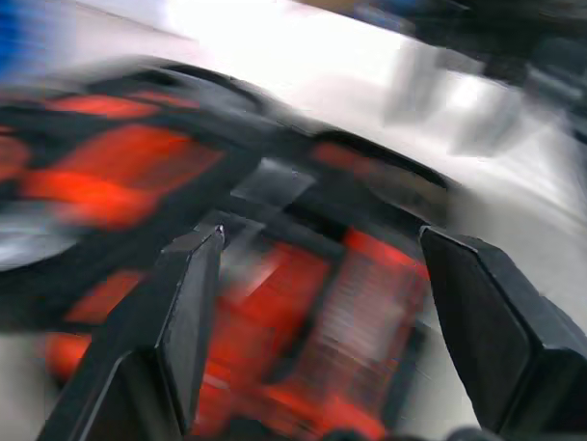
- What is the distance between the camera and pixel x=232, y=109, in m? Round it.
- About 0.29 meters.
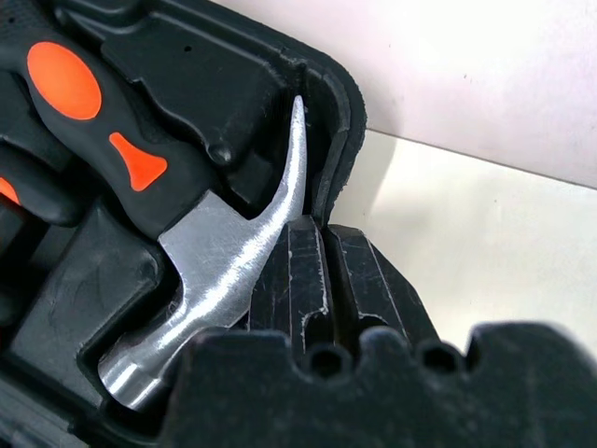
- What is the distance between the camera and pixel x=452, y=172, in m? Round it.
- About 0.14 meters.
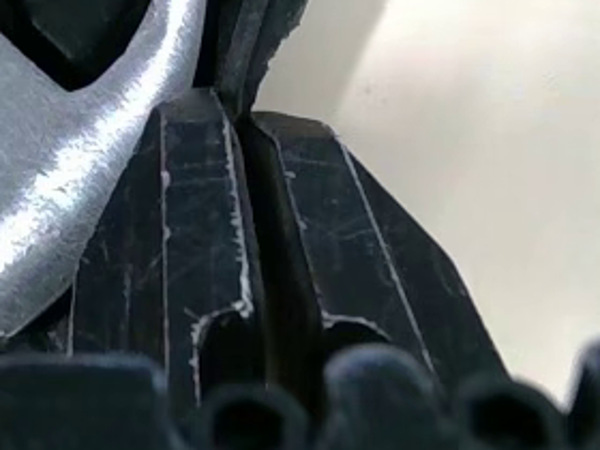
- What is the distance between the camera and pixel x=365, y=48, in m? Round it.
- About 0.13 meters.
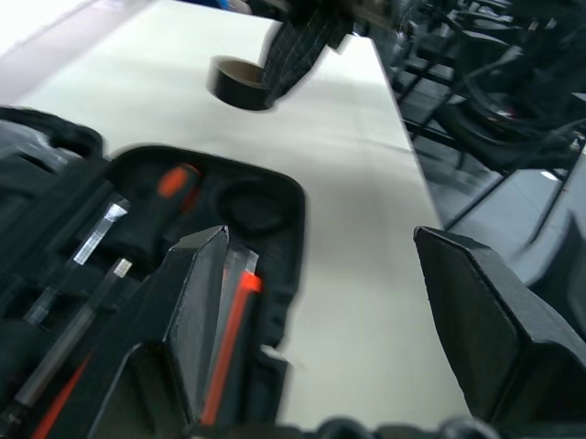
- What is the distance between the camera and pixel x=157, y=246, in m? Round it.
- About 0.20 meters.
